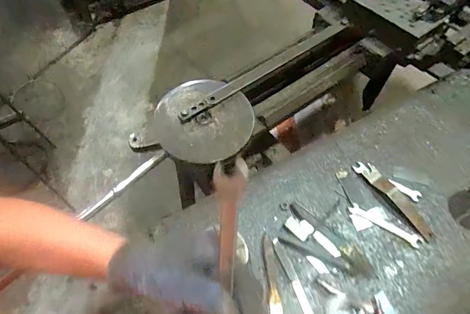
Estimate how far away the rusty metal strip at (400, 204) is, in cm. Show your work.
Edge pixels: (369, 171), (432, 235)
Physical size parallel to the image plane ≈ 15.1 cm
Apparent size = √((432 − 369)² + (235 − 171)²) = 90 px
Focal length ≈ 340 px
Distance from the camera = focal length × physical size / apparent size = 340 × 15.1 / 90 = 57.0 cm
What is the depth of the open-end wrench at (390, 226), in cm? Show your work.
Edge pixels: (354, 204), (423, 241)
Physical size parallel to the image plane ≈ 13.0 cm
Apparent size = √((423 − 354)² + (241 − 204)²) = 78 px
Distance from the camera = focal length × physical size / apparent size = 340 × 13.0 / 78 = 56.7 cm
